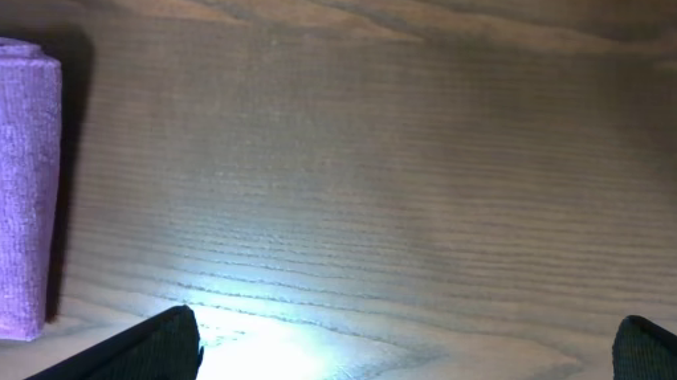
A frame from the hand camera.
Question: Is the cloth at [23, 77] leftward or rightward of the gripper?
Answer: left

Question: What is the projected distance from the fingertips to the cloth at [23, 77] along the approach direction?
Answer: roughly 5.9 in

Question: Which direction along the image's vertical axis must the gripper shift to point at the cloth at [23, 77]?
Answer: up

